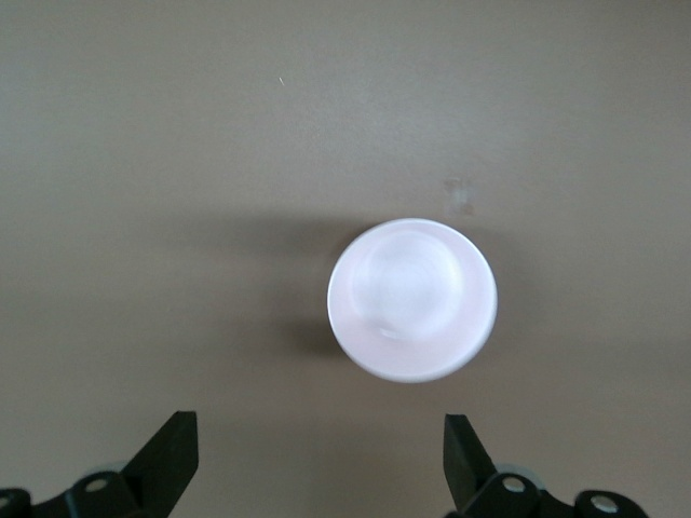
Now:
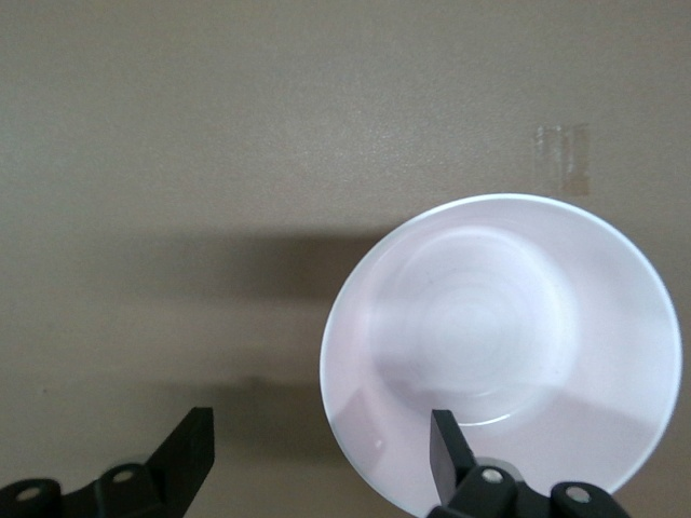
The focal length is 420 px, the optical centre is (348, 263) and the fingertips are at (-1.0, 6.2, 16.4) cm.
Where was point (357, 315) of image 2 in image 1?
[347, 274]
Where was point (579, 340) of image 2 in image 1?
[463, 292]
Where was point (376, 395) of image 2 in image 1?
[355, 317]
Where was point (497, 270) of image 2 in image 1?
[422, 253]
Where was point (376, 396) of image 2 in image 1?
[355, 317]
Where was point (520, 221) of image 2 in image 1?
[433, 231]
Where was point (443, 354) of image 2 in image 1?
[392, 297]
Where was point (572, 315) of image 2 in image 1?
[459, 278]
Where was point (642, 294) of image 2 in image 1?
[483, 274]
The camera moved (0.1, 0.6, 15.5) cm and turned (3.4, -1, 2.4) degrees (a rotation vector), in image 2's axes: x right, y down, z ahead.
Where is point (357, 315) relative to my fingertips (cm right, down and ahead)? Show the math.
In image 1: (347, 274)
Lens distortion: small, but the point shifts too little to triangulate reliably
Depth ≈ 17.6 cm
Right of the camera = (x - centre x) * depth / focal length = (357 - 348) * 17.6 / 420 = 0.4 cm
Down from the camera = (y - centre y) * depth / focal length = (315 - 263) * 17.6 / 420 = 2.2 cm
Offset = (right, down, depth) - fingertips = (0.4, 2.2, 17.6) - (-1.0, 6.2, 16.4) = (1.4, -4.0, 1.2) cm
Between the fingers? no
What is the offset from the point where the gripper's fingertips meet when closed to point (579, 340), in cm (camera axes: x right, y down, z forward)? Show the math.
In image 1: (463, 292)
Lens distortion: small
With the camera's turn undone = (463, 292) rotated by (-3.4, 1, -2.4) degrees = (473, 312)
Parallax in x = 473 - 579 = -106 px
Pixels from centre = 473 - 348 = 125 px
Depth = (focal length * move right - pixels from centre * move ahead) / parallax = (420 * 0.1 - 125 * 15.5) / (-106) = (42 - 1937.5) / (-106) = -1895.5 / (-106) = 17.9 cm
Right of the camera = (x - centre x) * depth / focal length = (579 - 348) * 17.9 / 420 = 9.8 cm
Down from the camera = (y - centre y) * depth / focal length = (340 - 263) * 17.9 / 420 = 3.3 cm
Offset = (right, down, depth) - fingertips = (9.8, 3.3, 17.9) - (-1.0, 6.2, 16.4) = (10.8, -2.9, 1.5) cm
Between the fingers? no
